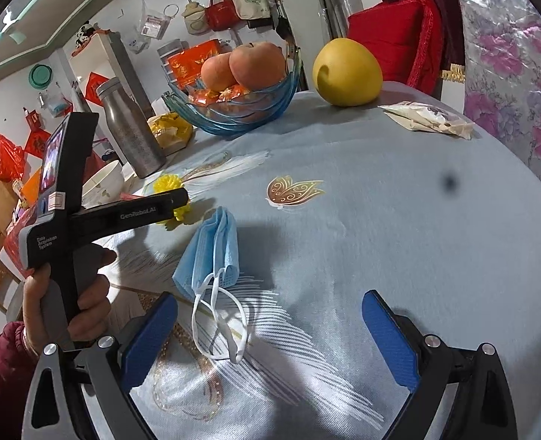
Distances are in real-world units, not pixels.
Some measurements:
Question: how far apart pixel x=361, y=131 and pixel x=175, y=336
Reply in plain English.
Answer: The actual distance between pixel x=361, y=131 and pixel x=175, y=336 is close to 30.5 cm.

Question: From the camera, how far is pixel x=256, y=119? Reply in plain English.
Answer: From the viewpoint of this photo, pixel x=256, y=119 is 34.9 cm away.

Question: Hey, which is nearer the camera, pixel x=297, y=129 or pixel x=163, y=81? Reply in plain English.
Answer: Between pixel x=297, y=129 and pixel x=163, y=81, the one closer to the camera is pixel x=297, y=129.

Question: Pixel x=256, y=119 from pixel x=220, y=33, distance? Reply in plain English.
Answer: Straight-line distance, pixel x=256, y=119 to pixel x=220, y=33: 201.4 cm.

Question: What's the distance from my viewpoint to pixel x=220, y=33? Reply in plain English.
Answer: Measured from the camera, pixel x=220, y=33 is 155.8 cm away.

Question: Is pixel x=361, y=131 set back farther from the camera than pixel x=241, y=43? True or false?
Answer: false

